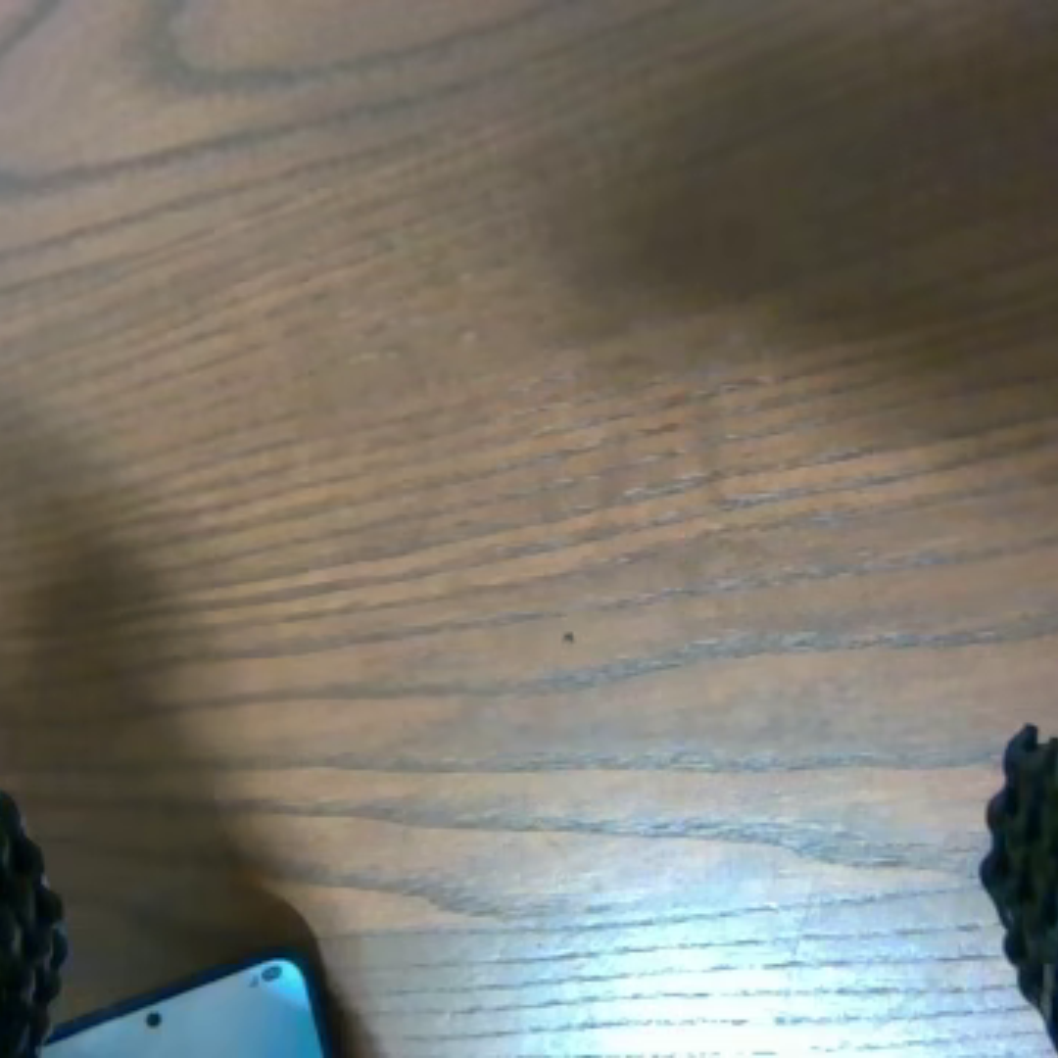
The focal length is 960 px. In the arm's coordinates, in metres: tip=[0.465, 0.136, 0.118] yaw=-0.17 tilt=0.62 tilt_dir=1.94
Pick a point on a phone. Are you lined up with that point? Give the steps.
Phone: at (239, 1012)
Where the gripper would land if lowered straight down: (687, 733)
Gap right in the picture ≈ -0.104 m
Gap up in the picture ≈ -0.071 m
Picture right, in the arm's axes = (cos(yaw), sin(yaw)) = (cos(-0.17), sin(-0.17)) = (0.986, -0.169)
Picture up, in the arm's axes = (-sin(yaw), cos(yaw)) = (0.169, 0.986)
Move = gap right * picture right + gap up * picture up = -0.104 * (0.986, -0.169) + (-0.071) * (0.169, 0.986) = (-0.115, -0.052) m
Goal = tip + move = (0.465, 0.136) + (-0.115, -0.052) = (0.350, 0.084) m
Length of the move = sqrt((-0.115)^2 + (-0.052)^2) = 0.126 m
Lined up (within 0.02 m)? 0.126 >= 0.02, so no
